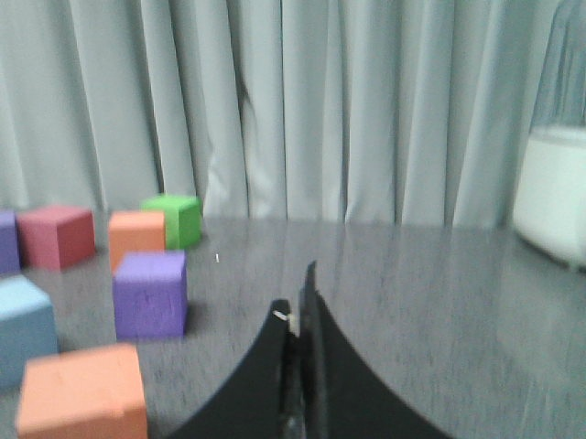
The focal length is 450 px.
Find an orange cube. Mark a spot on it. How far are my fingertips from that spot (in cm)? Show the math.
Where the fingertips would meet: pixel (301, 332), depth ≈ 11.7 cm
Orange cube: pixel (82, 393), depth ≈ 25.1 cm
Forward = object depth − fingertip depth = 25.1 − 11.7 = 13.4 cm
Right of the fingertips ≈ -11.7 cm
Down from the fingertips ≈ 7.0 cm
Distance = √(forward² + right² + down²) = √(13.4² + (-11.7)² + 7.0²) = 19.1 cm
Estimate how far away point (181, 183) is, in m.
0.79
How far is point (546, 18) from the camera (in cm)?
70.0
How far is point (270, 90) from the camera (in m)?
0.74
